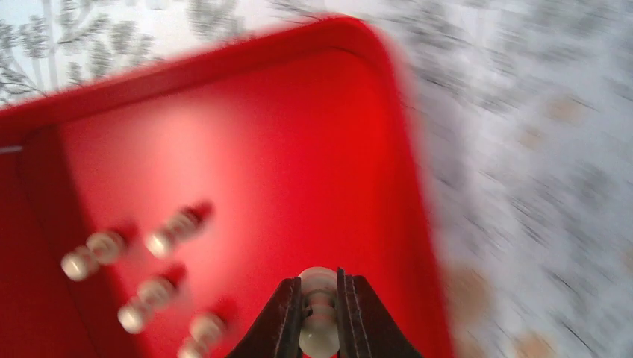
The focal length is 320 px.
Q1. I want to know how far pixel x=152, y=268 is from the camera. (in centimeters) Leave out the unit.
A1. 17.0

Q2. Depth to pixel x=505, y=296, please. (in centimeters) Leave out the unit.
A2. 17.0

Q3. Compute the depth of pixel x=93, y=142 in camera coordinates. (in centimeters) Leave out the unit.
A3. 15.7

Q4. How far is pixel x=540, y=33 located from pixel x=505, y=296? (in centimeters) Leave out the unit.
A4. 13.1

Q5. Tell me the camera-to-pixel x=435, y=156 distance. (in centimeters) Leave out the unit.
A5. 15.6

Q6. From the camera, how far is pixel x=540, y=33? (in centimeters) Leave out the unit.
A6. 14.4

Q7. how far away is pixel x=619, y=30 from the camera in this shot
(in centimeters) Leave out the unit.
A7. 14.2

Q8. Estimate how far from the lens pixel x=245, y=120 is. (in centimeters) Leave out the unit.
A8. 15.3

